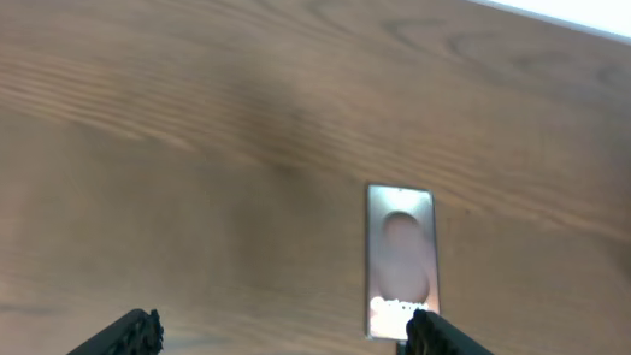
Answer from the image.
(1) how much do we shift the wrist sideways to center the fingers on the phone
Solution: right: 4.8 in
